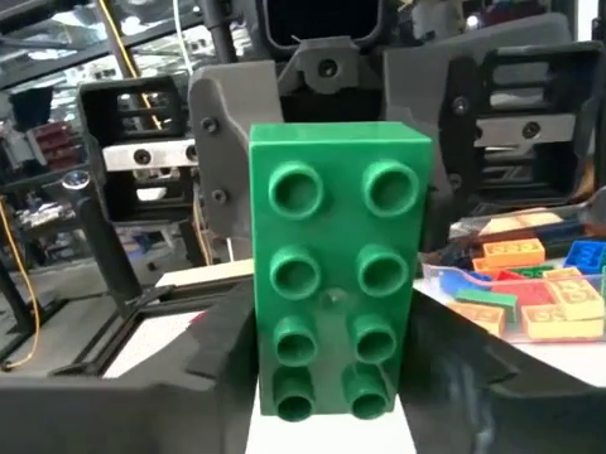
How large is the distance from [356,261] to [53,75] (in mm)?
3875

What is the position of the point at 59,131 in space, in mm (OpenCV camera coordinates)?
(-1861, -731, 2985)

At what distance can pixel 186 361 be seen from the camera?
6.3 cm

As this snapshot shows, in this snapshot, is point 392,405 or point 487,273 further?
point 487,273

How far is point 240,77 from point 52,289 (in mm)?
3505

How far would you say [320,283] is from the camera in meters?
0.080

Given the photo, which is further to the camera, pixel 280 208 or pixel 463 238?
pixel 463 238

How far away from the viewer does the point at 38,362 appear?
223.5cm

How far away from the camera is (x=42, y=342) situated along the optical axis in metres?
2.447

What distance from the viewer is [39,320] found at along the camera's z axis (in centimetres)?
268.5

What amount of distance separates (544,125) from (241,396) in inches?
5.58

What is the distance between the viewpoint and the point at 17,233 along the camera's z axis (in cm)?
209.4

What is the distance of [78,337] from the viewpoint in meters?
2.392

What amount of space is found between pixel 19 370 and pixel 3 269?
0.702 meters

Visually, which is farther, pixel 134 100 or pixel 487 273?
pixel 487 273

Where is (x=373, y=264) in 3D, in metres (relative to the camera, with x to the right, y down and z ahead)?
(0.013, 0.007, 0.079)

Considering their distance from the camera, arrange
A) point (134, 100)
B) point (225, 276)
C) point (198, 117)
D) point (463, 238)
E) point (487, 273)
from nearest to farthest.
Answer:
point (198, 117) < point (134, 100) < point (487, 273) < point (463, 238) < point (225, 276)

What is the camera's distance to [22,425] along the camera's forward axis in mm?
34

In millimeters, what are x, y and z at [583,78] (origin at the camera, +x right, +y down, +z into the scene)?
(97, -51, 149)

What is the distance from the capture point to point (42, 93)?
2984 mm

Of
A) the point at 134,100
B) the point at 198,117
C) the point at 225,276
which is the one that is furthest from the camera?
the point at 225,276

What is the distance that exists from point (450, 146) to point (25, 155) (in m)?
3.592

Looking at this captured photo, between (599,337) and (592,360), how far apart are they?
3.3cm
